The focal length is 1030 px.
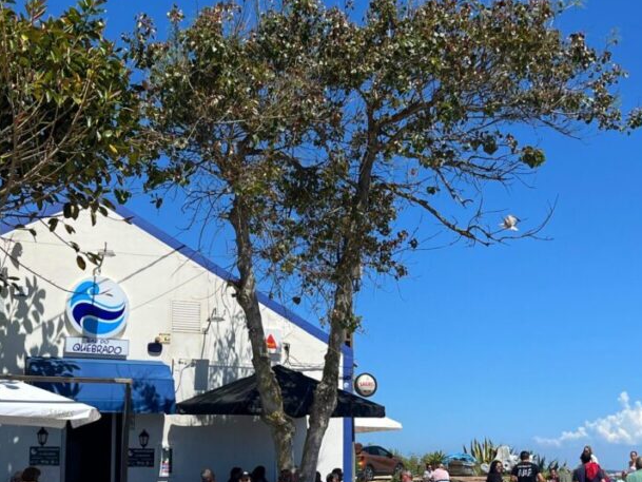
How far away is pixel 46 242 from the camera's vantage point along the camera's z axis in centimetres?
1663

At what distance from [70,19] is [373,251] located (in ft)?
19.3

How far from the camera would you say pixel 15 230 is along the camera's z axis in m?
16.5

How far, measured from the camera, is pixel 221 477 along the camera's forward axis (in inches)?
686

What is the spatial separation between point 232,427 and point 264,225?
394 centimetres

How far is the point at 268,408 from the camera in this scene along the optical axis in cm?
1571

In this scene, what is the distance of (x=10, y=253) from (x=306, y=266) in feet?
15.8

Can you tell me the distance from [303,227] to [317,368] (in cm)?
361

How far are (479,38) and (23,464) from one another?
9589 millimetres

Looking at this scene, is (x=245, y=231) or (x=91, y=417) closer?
(x=91, y=417)

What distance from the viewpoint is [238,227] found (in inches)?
621

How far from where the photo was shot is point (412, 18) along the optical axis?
51.5 feet

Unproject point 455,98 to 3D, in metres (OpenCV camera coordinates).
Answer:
(2.00, -2.12, 15.60)

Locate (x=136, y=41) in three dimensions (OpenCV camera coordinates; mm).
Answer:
(-2813, -3044, 15573)

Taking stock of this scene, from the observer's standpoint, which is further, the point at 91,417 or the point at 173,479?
the point at 173,479

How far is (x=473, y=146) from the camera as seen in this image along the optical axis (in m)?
16.4

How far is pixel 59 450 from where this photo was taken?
53.0 feet

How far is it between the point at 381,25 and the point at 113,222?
18.0ft

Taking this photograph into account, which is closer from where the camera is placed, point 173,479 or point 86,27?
point 86,27

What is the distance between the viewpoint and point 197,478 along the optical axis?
17.2m

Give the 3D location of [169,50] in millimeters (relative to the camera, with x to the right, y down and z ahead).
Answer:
(-2272, -2860, 15318)
